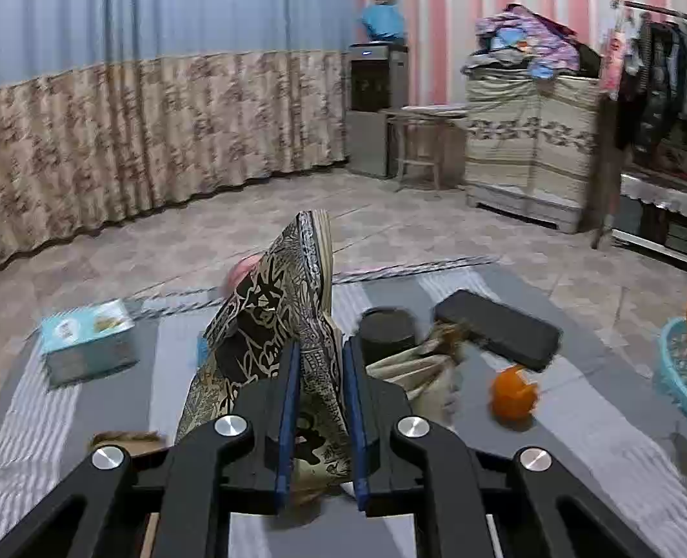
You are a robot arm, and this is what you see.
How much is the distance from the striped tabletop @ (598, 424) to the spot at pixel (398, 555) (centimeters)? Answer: 23.2
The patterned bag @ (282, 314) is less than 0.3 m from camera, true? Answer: yes
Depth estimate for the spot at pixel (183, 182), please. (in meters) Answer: 2.351
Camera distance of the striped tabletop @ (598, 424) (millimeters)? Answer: 313
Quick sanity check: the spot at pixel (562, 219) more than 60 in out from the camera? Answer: yes
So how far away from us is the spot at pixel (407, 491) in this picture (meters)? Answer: 0.065
